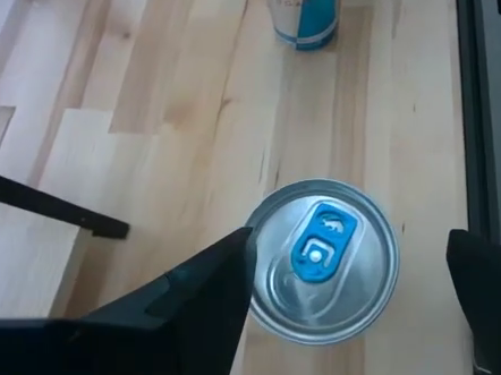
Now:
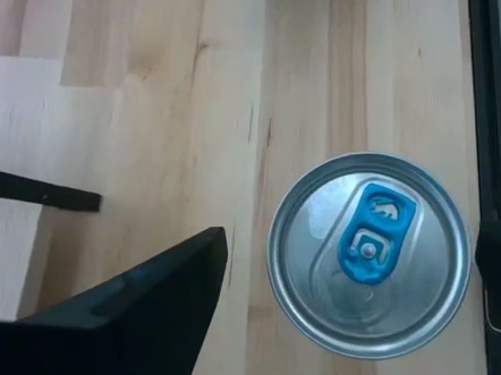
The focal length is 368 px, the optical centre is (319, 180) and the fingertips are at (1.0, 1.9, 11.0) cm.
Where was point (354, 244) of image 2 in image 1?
[305, 251]
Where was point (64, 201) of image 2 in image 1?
[98, 226]
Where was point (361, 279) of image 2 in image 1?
[307, 278]
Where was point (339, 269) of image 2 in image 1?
[291, 269]
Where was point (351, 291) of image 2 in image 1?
[300, 289]
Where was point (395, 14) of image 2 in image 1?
[393, 75]
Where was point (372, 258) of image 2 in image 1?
[318, 262]
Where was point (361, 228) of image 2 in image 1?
[311, 238]
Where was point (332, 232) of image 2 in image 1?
[288, 240]
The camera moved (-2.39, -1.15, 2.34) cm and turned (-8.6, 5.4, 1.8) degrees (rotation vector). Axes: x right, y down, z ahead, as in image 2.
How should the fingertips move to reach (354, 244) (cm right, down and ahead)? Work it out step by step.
In image 1: (305, 251)
Lens distortion: small
Without the rotation = (305, 251) rotated by (8.6, -5.4, -1.8) degrees = (272, 196)
Shift in x = 272 − 354 = -82 px
Pixels from centre = 272 − 319 = -47 px
Depth = (focal length × move right − pixels from centre × move ahead) / shift = (368 × (-2.39) − (-47) × 2.34) / (-82) = (-879.52 − (-109.98)) / (-82) = -769.54 / (-82) = 9.4 cm
Right of the camera = (x − centre x) × depth / focal length = (354 − 319) × 9.4 / 368 = 0.9 cm
Down from the camera = (y − centre y) × depth / focal length = (244 − 180) × 9.4 / 368 = 1.6 cm
From the fingertips = (right, down, depth) − fingertips = (0.9, 1.6, 9.4) − (1.0, 1.9, 11.0) = (-0.1, -0.3, -1.6) cm
If I closed now, would that point be between the fingertips? yes
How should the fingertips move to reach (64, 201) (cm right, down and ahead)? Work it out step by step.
In image 1: (98, 226)
Lens distortion: small
Without the rotation = (98, 226) rotated by (8.6, -5.4, -1.8) degrees = (51, 180)
Shift in y = 180 − 201 = -21 px
Pixels from centre = 180 − 180 = 0 px
Depth = (focal length × move down − pixels from centre × move ahead) / shift = (368 × (-1.15) − 0 × 2.34) / (-21) = (-423.2 − 0) / (-21) = -423.2 / (-21) = 20.2 cm
Right of the camera ≈ -14.2 cm
Down from the camera ≈ 1.2 cm
From the fingertips = (right, down, depth) − fingertips = (-14.2, 1.2, 20.2) − (1.0, 1.9, 11.0) = (-15.2, -0.7, 9.2) cm
If I closed now, would that point be between the fingertips? no
